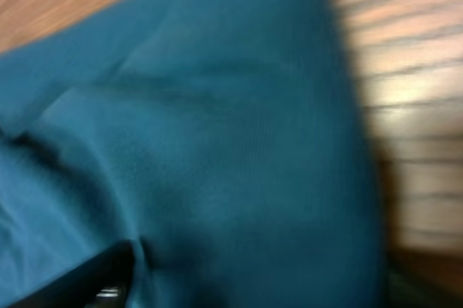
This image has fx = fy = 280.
The horizontal and vertical correction to target the blue fabric at (166, 127) is four centimetres to the left and three centimetres up.
Along the tool axis, the blue fabric at (166, 127) sits beyond the tool tip by five centimetres.
